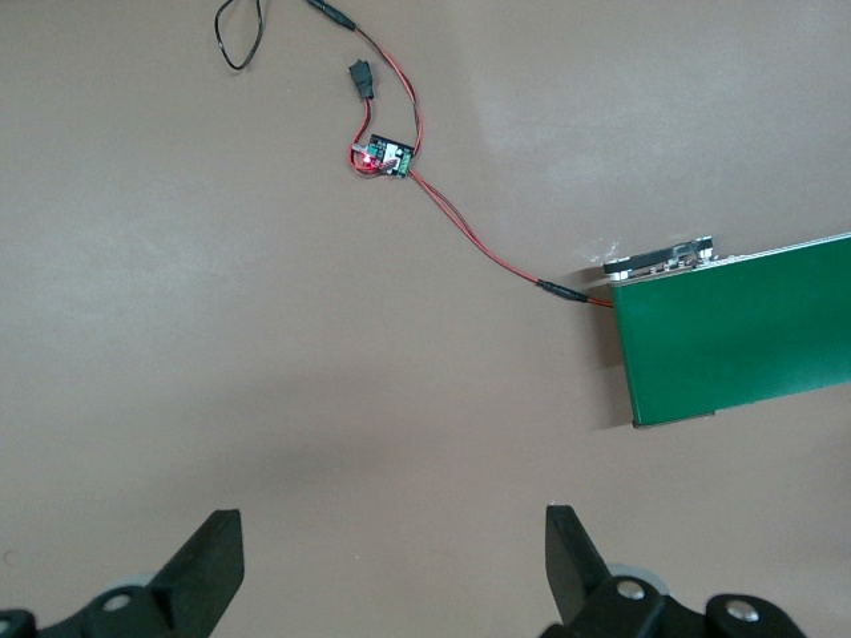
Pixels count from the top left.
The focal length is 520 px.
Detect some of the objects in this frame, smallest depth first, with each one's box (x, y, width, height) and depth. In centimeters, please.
1. green rectangular panel: [612, 234, 239, 191], 51.8 cm
2. small green circuit board: [366, 134, 48, 44], 55.7 cm
3. red and black wire: [215, 0, 398, 307], 56.0 cm

